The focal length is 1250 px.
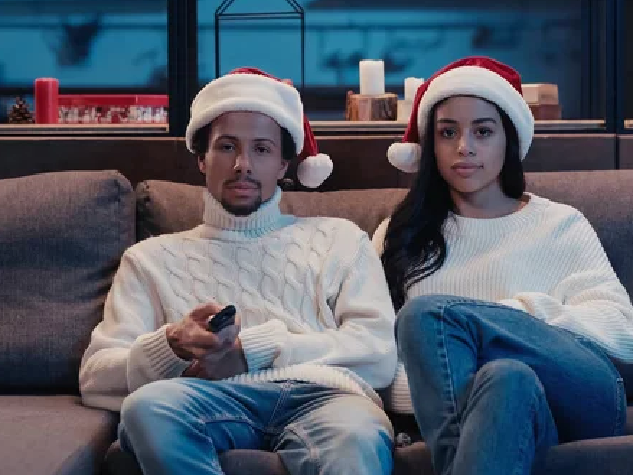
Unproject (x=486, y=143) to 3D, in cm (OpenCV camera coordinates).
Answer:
(34, -19, 251)

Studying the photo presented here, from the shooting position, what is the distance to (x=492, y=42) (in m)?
4.96

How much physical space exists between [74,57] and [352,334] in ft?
9.42

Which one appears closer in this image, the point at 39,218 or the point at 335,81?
the point at 39,218

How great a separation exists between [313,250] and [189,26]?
76 cm

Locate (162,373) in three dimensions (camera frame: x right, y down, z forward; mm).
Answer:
(-269, 236, 2178)

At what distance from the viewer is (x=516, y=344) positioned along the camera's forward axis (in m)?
2.01

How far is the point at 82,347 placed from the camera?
8.17 ft

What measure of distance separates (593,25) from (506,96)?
7.95 feet

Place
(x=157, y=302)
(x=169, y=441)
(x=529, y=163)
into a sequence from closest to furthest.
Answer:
(x=169, y=441) < (x=157, y=302) < (x=529, y=163)

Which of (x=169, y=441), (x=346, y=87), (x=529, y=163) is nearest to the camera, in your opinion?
(x=169, y=441)

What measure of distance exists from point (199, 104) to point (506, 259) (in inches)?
27.1

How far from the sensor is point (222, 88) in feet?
8.21

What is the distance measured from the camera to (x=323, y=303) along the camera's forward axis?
2.37 m

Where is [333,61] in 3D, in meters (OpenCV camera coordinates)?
(0.07, -0.69, 4.93)

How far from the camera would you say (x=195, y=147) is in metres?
2.57

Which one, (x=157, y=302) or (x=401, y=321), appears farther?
(x=157, y=302)

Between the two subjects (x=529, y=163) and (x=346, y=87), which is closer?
(x=529, y=163)

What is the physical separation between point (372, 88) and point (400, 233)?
2.28 feet

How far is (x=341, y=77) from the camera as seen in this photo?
16.0 ft

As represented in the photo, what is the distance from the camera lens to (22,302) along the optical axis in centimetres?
250

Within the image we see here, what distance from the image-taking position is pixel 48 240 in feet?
8.33

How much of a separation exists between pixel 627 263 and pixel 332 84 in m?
2.46
